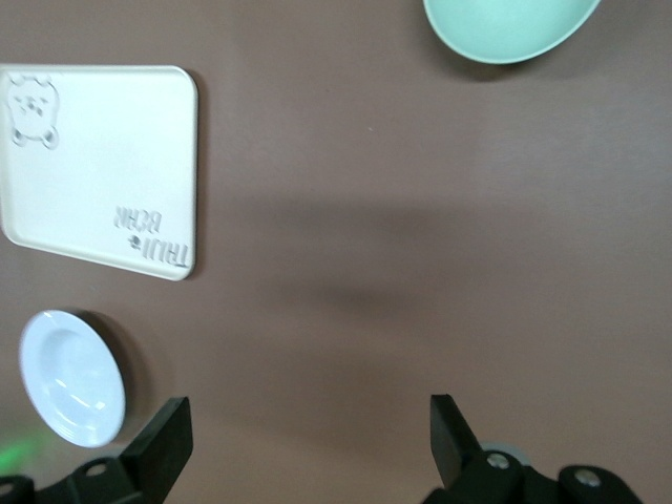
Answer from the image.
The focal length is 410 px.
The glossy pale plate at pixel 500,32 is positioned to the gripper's right.
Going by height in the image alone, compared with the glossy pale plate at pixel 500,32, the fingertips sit lower.
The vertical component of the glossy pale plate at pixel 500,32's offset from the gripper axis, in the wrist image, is 230 mm up.
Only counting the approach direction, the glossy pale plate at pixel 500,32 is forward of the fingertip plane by 214 mm.
